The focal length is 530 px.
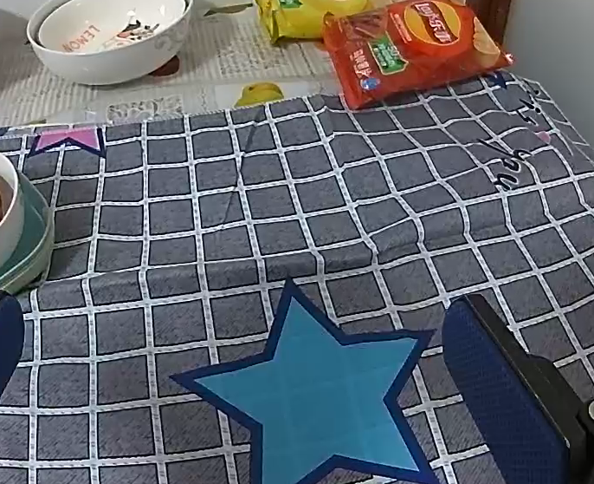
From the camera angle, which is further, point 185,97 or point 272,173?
point 185,97

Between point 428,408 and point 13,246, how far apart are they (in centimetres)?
31.4

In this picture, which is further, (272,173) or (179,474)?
(272,173)

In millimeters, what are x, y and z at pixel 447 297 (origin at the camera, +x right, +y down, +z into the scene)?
(112, 44, 387)

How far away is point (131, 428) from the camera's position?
0.321 m

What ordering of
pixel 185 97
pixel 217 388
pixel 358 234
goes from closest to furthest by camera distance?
pixel 217 388 < pixel 358 234 < pixel 185 97

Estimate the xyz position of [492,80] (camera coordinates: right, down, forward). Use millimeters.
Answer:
(223, -172, 552)

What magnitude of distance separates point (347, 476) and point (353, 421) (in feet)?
0.123

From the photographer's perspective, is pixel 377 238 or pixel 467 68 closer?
pixel 377 238

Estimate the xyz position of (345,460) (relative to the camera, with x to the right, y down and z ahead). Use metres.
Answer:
(0.033, 0.137, 0.315)

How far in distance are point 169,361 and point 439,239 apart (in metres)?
0.227

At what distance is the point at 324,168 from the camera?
0.472m

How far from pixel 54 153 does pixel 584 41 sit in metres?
0.640

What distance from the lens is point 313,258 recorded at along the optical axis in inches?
15.75

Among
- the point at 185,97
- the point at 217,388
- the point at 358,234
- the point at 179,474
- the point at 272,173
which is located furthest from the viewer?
the point at 185,97

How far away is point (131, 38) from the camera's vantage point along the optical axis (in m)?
0.585

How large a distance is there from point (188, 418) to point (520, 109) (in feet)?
1.468

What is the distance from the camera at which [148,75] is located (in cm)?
56.1

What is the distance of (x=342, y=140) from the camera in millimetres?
485

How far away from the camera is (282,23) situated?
1.869 feet

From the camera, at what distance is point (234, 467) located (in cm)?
31.1

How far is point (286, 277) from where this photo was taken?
0.395 metres

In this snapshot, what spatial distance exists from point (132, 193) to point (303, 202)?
0.489ft
